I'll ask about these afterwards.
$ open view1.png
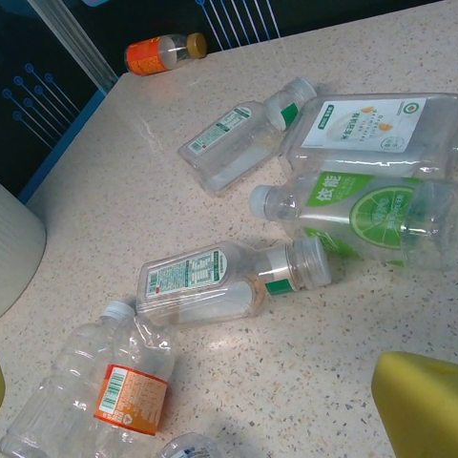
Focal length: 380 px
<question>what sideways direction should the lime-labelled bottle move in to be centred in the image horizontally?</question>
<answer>Left.</answer>
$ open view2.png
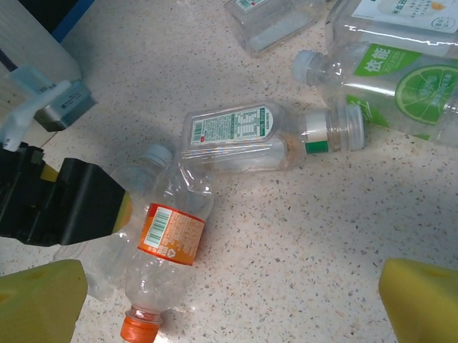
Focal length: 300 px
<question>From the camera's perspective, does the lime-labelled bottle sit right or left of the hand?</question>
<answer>Right.</answer>
